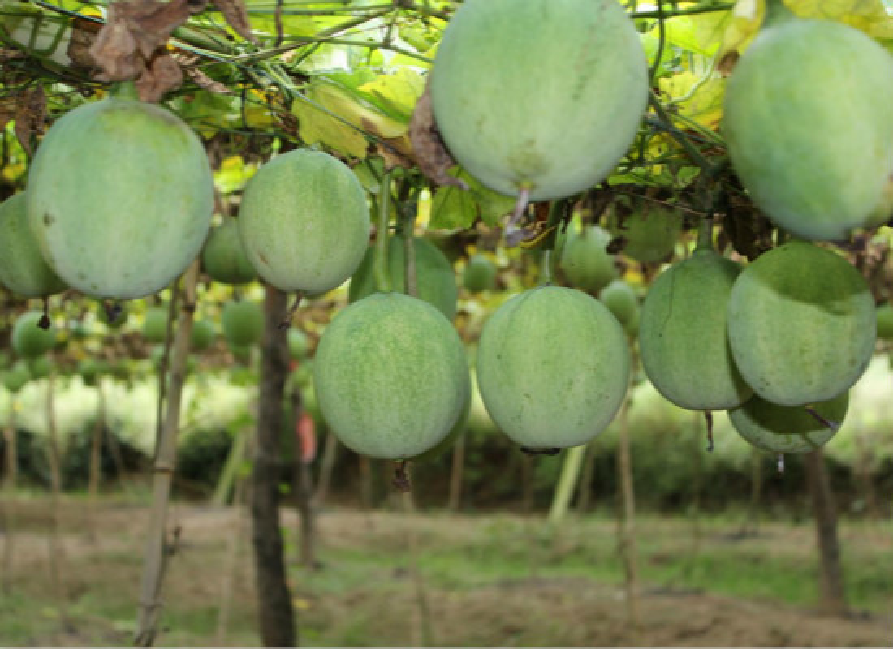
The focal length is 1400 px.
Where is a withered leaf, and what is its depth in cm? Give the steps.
Pixel: (431, 145)
Edges: (426, 85), (444, 184)
Size in the image = sqrt((444 - 426)^2 + (184 - 85)^2) = 101 px
Real size: about 9.6 cm
Depth = focal length * real size / size in the image = 1400 * 9.6 / 101 = 133.1 cm
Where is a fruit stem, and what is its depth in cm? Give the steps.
Pixel: (383, 237)
Edges: (380, 291), (387, 171)
Size in the image = sqrt((387 - 380)^2 + (291 - 171)^2) = 120 px
Real size: about 13.8 cm
Depth = focal length * real size / size in the image = 1400 * 13.8 / 120 = 161.0 cm
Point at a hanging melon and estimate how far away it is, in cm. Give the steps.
Pixel: (120, 197)
Edges: (116, 297), (125, 88)
Size in the image = sqrt((125 - 116)^2 + (297 - 88)^2) = 209 px
Real size: about 19.6 cm
Depth = focal length * real size / size in the image = 1400 * 19.6 / 209 = 131.3 cm
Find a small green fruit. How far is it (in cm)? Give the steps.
Pixel: (789, 424)
Edges: (734, 427), (841, 422)
Size in the image = sqrt((841 - 734)^2 + (427 - 422)^2) = 107 px
Real size: about 12.2 cm
Depth = focal length * real size / size in the image = 1400 * 12.2 / 107 = 159.6 cm
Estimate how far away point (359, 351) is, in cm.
149.0
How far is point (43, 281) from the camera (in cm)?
170.1
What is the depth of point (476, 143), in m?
1.245
